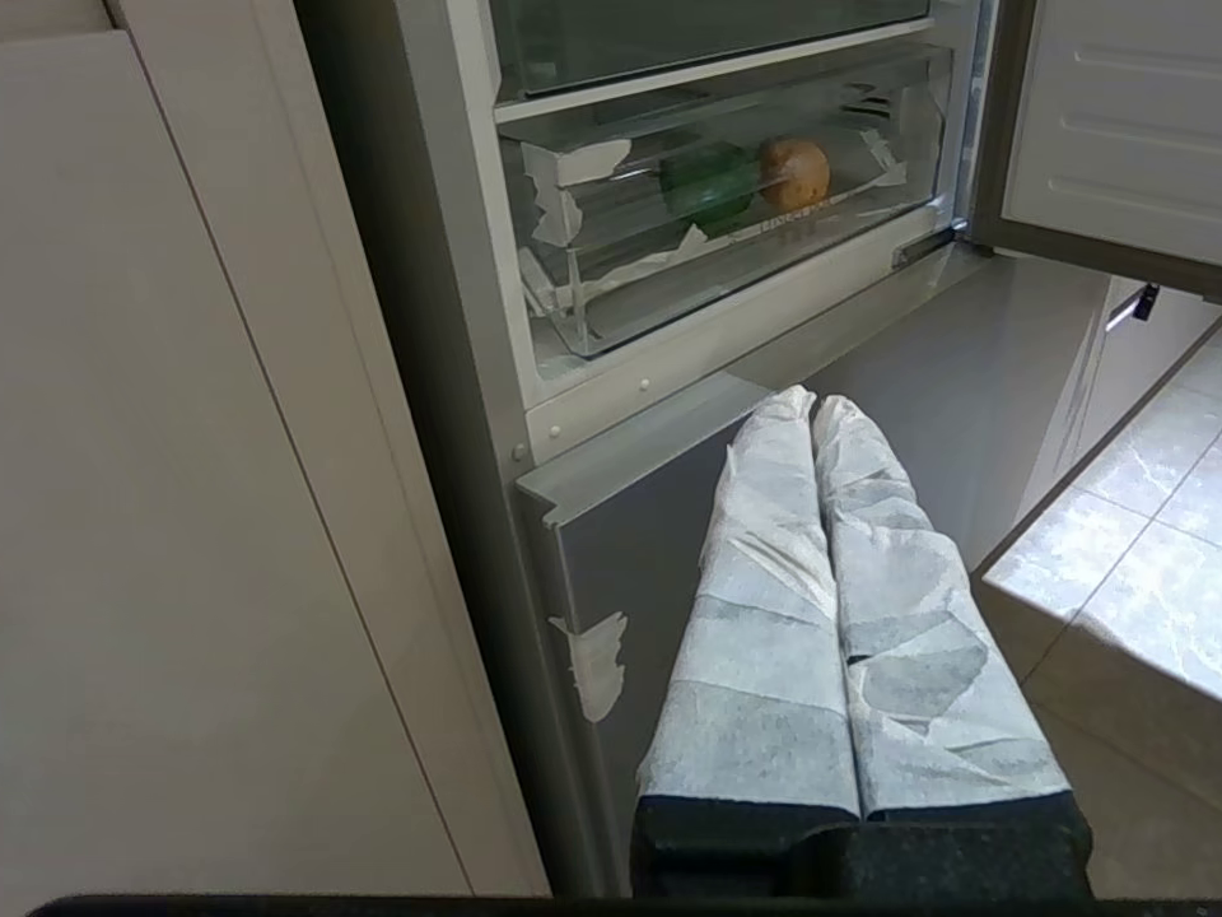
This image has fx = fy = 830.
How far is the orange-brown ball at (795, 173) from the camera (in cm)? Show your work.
Actual span ≈ 6.1 cm
Edge pixels: (793, 138), (798, 209)
Apparent span = √((798 − 793)² + (209 − 138)²) = 71 px
Distance from the camera = focal length × actual span ÷ apparent span = 830 × 6.1 ÷ 71 = 71.3 cm
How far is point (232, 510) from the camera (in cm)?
46.0
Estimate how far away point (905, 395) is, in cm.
80.0
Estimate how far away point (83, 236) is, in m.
0.356
